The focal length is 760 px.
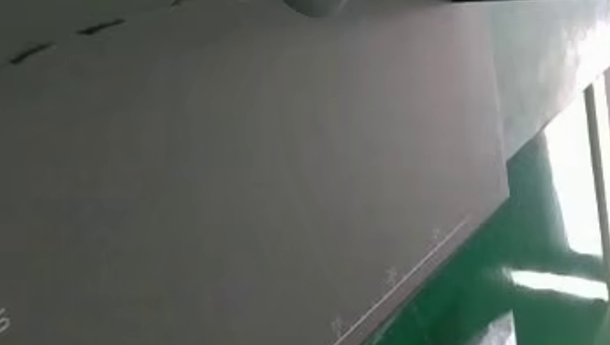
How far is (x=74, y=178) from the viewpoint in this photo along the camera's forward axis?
22.0 centimetres

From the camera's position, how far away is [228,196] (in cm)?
26.9

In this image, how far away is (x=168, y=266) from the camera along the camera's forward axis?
9.75 inches

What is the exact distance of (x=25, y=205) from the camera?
0.209 metres

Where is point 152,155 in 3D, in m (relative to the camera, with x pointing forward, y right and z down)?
(0.242, -0.045, -0.005)

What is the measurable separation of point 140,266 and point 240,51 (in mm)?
81

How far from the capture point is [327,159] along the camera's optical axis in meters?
0.309

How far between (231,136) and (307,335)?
3.48 inches

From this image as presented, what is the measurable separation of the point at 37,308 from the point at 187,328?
0.179 feet

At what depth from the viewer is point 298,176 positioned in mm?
297

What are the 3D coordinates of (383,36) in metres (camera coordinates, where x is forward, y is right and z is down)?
(0.332, 0.035, -0.060)

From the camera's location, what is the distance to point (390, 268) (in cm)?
34.7

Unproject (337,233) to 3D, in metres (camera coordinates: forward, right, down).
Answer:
(0.317, 0.015, 0.025)

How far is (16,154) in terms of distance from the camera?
0.207 meters

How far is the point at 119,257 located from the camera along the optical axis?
23.3 cm

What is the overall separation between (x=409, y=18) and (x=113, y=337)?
193 millimetres
